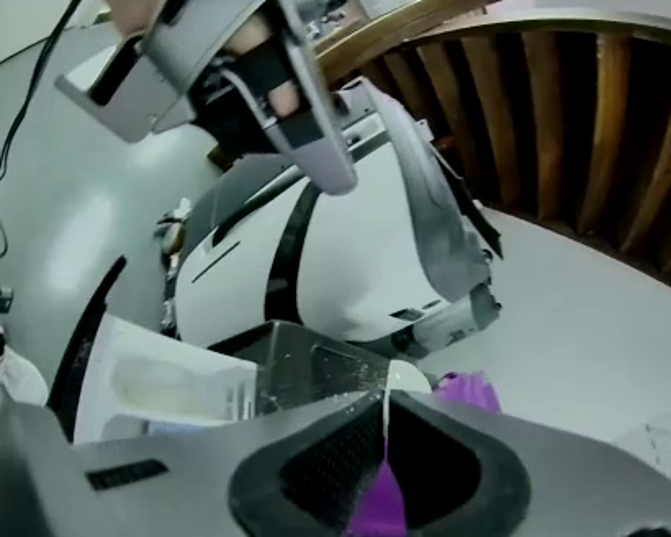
distance between the spot at 359,138 and the drawer at 179,388 = 21 inches
measured depth of the drawer at 179,388 = 9 inches
distance from camera to the spot at 349,59 = 40 inches
the spot at 499,285 or the spot at 427,194 farther away = The spot at 499,285
camera range to the spot at 351,285 = 19 inches
the spot at 359,138 depth (from camera) = 19 inches
true distance the spot at 349,59 to the spot at 351,285 = 47 inches
